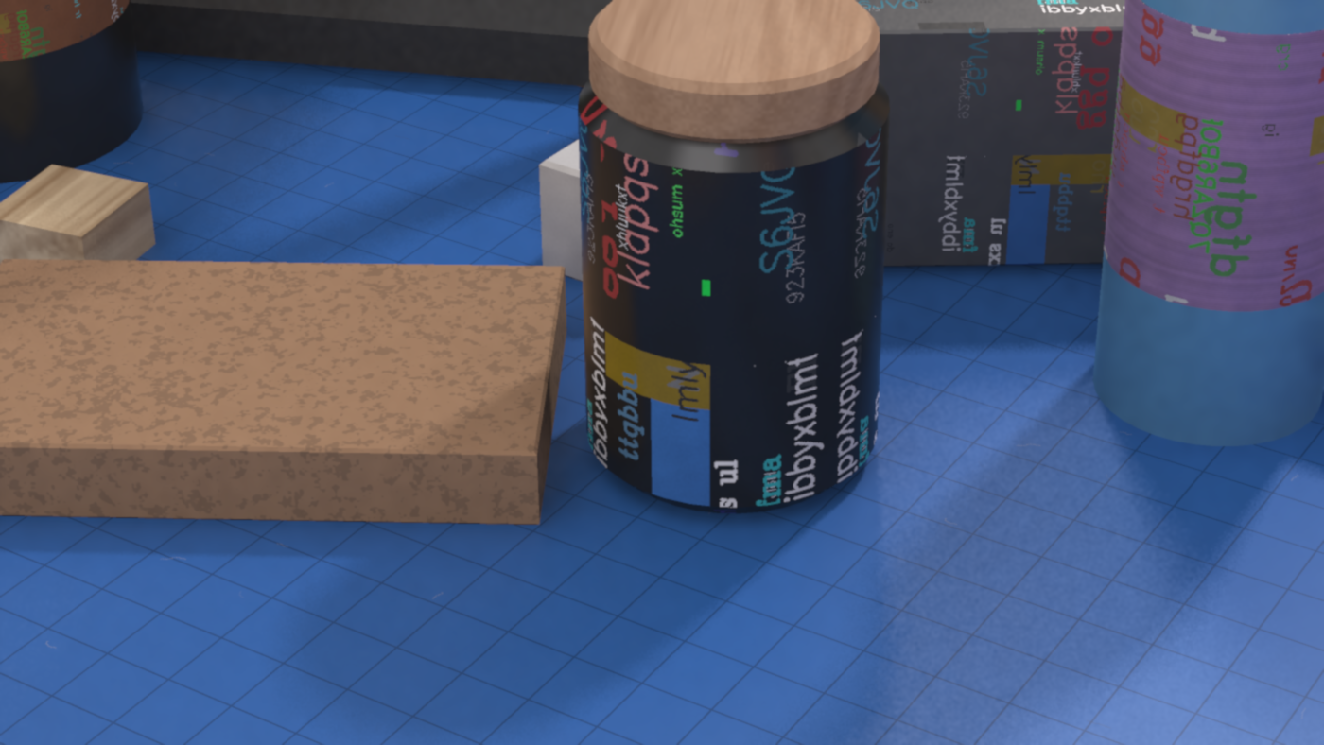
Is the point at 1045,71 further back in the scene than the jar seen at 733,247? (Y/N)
Y
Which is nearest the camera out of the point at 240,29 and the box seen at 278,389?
the box seen at 278,389
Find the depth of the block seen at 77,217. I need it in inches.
30.4 inches
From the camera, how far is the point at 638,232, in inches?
25.1 inches
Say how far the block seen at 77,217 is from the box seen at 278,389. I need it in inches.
4.7 inches
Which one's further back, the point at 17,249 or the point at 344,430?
the point at 17,249
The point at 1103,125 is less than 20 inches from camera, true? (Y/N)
N
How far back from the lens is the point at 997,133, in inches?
29.8 inches
